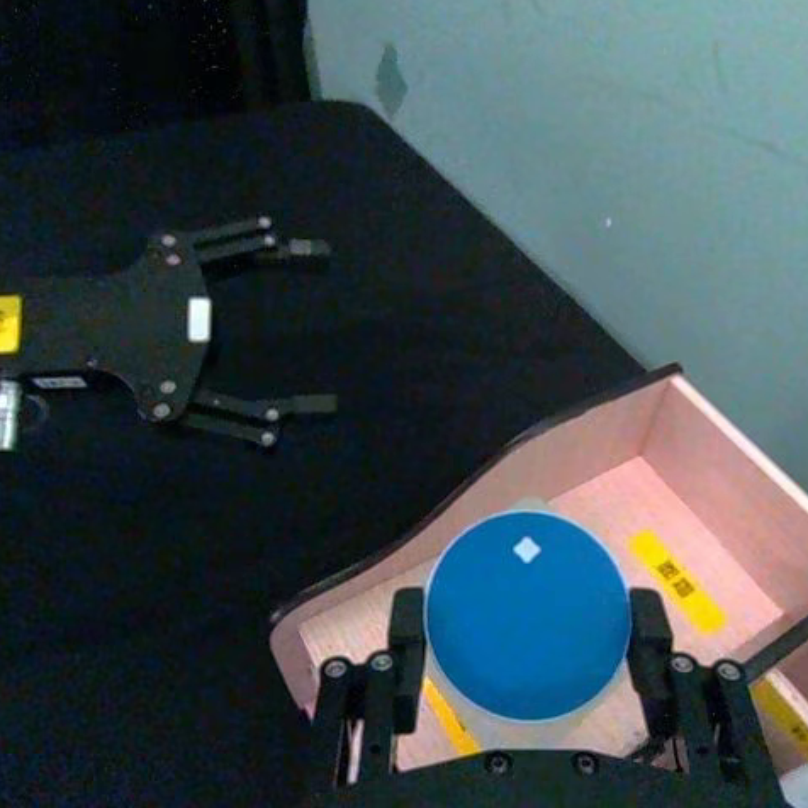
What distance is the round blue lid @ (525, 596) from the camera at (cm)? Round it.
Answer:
15
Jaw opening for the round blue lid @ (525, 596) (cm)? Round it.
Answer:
5
